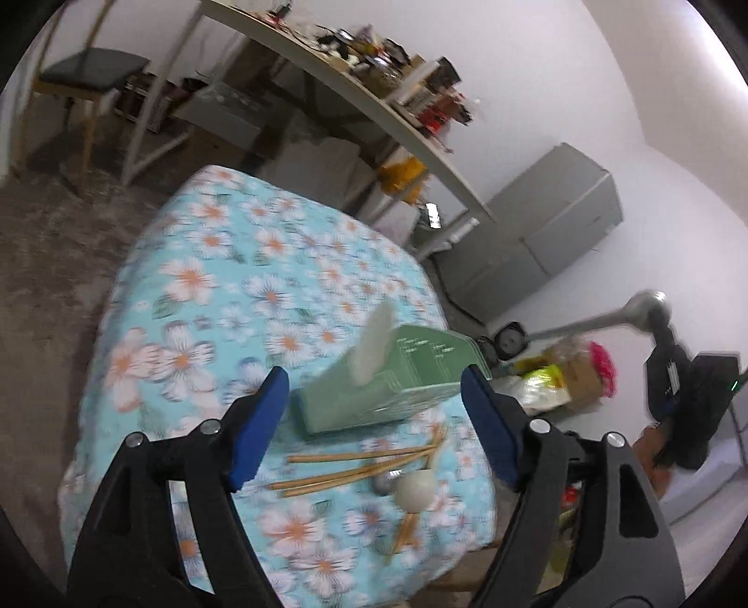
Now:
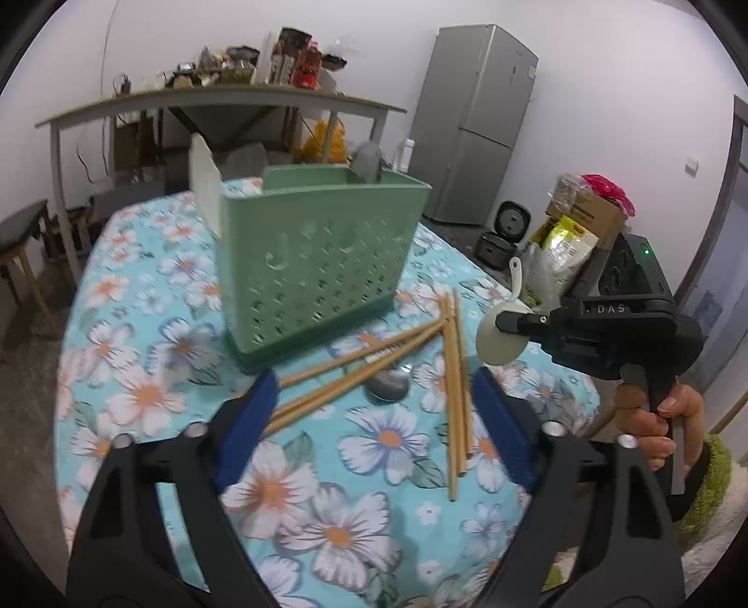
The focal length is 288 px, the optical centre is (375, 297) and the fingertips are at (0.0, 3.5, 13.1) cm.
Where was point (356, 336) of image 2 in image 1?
[377, 438]
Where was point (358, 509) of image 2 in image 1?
[342, 554]
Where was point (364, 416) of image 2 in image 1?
[364, 499]
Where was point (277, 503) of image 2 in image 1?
[299, 538]
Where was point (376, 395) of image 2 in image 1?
[375, 488]
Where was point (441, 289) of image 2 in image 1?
[438, 418]
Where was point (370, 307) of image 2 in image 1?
[394, 419]
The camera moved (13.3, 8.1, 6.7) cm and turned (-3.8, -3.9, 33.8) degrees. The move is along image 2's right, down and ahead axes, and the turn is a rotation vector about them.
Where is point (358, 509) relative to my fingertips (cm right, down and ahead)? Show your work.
In image 1: (342, 554)
Lens distortion: too large to triangulate
Estimated depth ≈ 14.3 cm
Right of the camera ≈ -1.1 cm
Down from the camera ≈ 13.1 cm
From the fingertips = (right, down, depth) - fingertips = (-1.1, 13.1, 14.3) - (0.0, 3.5, 13.1) = (-1.1, 9.6, 1.2) cm
Would the fingertips close on that exact spot? no
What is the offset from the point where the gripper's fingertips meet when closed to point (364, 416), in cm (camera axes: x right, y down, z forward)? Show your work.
In image 1: (364, 499)
Lens distortion: too large to triangulate
Estimated depth ≈ 20.1 cm
Right of the camera ≈ -0.8 cm
Down from the camera ≈ 8.8 cm
From the fingertips = (right, down, depth) - fingertips = (-0.8, 8.8, 20.1) - (0.0, 3.5, 13.1) = (-0.8, 5.3, 7.0) cm
Would the fingertips close on that exact spot? no
